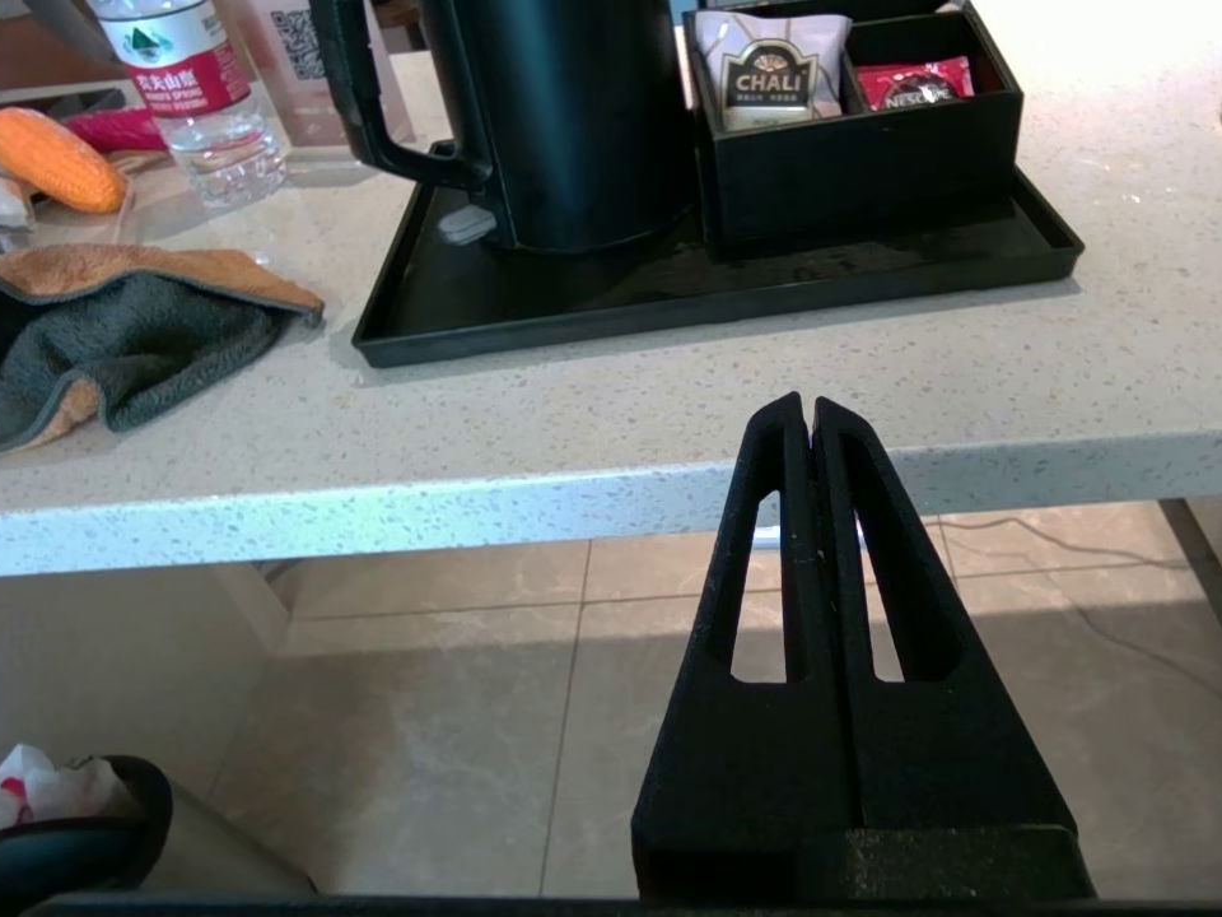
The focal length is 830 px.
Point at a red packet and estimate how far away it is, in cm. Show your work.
Position in the image: (903, 84)
Edge pixels: (864, 88), (970, 79)
Apparent size = sqrt((970 - 864)**2 + (88 - 79)**2) = 106 px
Actual size ~ 6.2 cm
Distance = focal length * actual size / apparent size = 830 * 6.2 / 106 = 48.5 cm
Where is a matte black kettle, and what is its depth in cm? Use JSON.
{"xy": [558, 68], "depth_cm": 41.0}
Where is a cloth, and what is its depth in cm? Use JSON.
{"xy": [105, 329], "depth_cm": 41.6}
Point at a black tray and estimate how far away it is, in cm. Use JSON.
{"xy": [466, 301], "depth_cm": 44.7}
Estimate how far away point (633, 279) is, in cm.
45.2
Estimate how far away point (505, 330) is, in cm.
40.4
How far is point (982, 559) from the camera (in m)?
1.389
